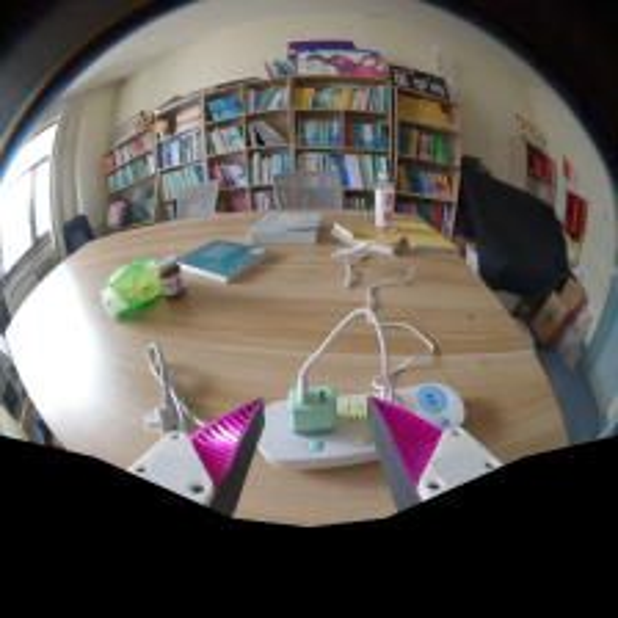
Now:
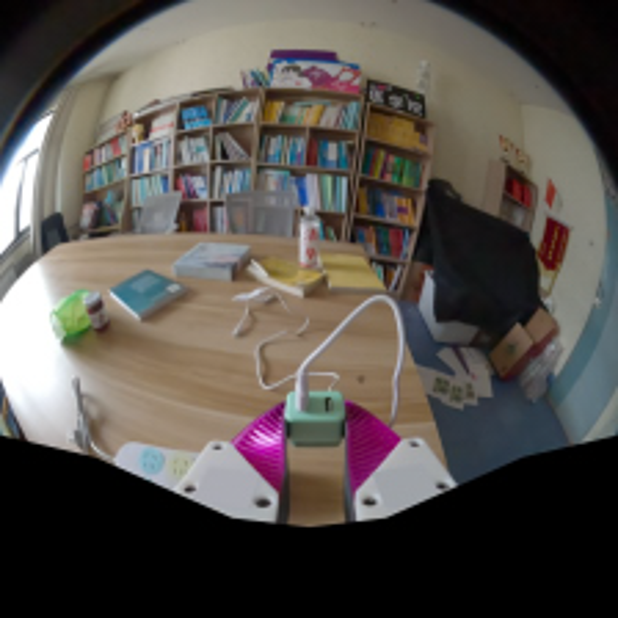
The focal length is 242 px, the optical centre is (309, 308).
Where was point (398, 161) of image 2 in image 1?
[430, 140]
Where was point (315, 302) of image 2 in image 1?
[403, 258]
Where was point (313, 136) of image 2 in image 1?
[347, 119]
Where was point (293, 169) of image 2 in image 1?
[332, 151]
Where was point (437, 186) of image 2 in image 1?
[468, 162]
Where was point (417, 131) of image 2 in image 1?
[444, 111]
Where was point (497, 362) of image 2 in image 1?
[539, 330]
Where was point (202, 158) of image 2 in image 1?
[237, 146]
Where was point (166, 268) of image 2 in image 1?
[239, 238]
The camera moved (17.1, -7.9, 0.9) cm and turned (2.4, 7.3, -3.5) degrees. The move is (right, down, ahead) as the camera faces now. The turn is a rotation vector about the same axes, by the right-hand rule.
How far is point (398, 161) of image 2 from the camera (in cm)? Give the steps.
Same point in image 1: (430, 140)
Lens distortion: too large to triangulate
Estimated depth ≈ 162.9 cm
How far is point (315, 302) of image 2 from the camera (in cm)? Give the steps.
Same point in image 1: (403, 258)
Lens distortion: too large to triangulate
Estimated depth ≈ 63.8 cm
